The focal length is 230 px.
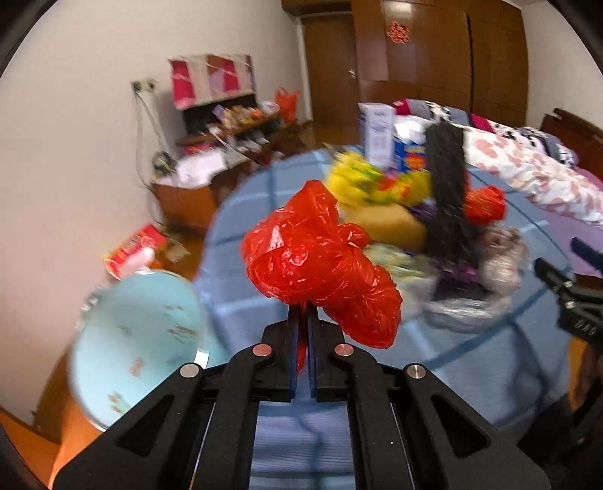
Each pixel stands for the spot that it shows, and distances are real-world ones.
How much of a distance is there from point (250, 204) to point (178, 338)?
275 millimetres

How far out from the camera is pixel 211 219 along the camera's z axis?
4.113ft

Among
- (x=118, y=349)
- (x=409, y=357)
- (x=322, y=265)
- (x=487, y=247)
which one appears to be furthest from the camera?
(x=118, y=349)

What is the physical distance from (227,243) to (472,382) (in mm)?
298

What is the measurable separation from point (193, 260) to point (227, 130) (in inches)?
31.11

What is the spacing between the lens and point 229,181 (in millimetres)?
1259

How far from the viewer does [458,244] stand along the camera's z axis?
17.3 cm

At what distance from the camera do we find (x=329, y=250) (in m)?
0.094

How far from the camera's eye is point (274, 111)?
1.629 meters

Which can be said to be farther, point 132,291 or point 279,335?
point 132,291

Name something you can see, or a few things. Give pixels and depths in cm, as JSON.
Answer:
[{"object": "crumpled red plastic bag", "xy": [320, 259], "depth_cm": 9.2}, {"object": "pale blue bin", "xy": [131, 346], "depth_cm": 28.6}, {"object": "cluttered cabinet", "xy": [227, 131], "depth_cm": 122.2}]

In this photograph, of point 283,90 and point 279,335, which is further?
point 283,90

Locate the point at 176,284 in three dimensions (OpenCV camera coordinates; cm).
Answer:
(-17.1, 4.9, 28.2)

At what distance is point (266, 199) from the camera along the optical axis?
0.362 m

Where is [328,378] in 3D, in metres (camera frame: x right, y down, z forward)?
(0.008, 0.043, 0.068)

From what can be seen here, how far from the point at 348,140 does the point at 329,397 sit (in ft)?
10.384

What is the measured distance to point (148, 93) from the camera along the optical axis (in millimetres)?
958

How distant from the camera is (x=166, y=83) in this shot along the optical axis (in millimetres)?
1053
